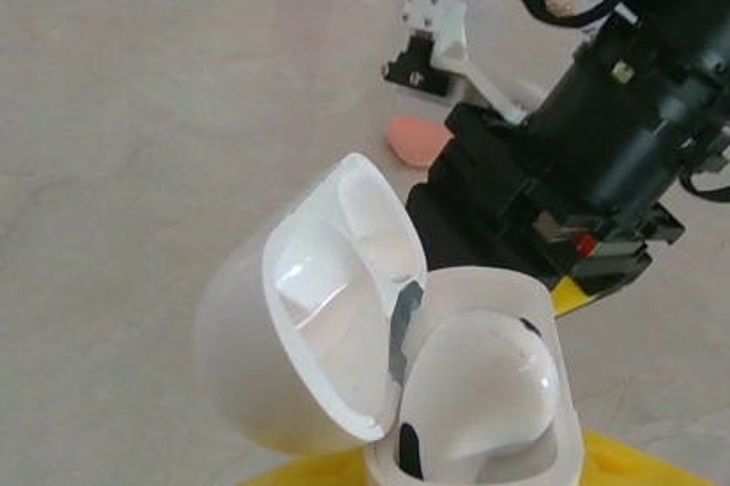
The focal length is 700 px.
Q: Wider than 0.5 inches? I mean the lid seen at x=301, y=315.
[a] No [b] Yes
A: b
Q: distance camera the earbud seen at x=481, y=389
[a] 2.7 inches [b] 3.9 inches
A: a
Q: In this picture, how far from the camera is the lid seen at x=301, y=315?
[a] 1.3 inches [b] 0.6 inches [c] 0.3 inches [d] 2.8 inches
A: d
